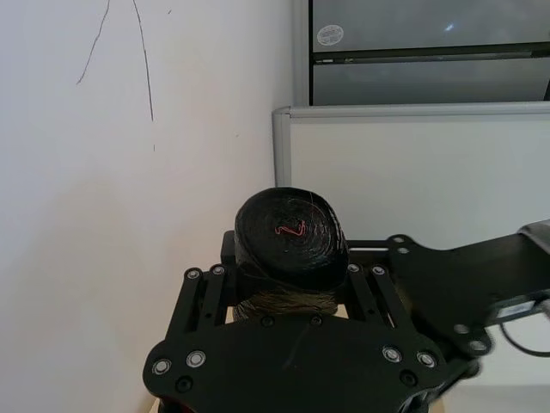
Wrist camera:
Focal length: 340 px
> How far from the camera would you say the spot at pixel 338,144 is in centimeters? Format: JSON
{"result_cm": 69.7}
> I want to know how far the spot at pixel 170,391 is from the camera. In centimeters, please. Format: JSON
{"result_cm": 9.2}
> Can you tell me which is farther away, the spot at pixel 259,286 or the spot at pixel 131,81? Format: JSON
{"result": "spot at pixel 131,81"}
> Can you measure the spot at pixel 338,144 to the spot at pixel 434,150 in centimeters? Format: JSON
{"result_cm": 19.3}
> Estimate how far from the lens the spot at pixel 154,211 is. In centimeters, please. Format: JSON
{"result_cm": 29.3}
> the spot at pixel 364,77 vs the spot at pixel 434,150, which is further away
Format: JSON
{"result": "spot at pixel 364,77"}
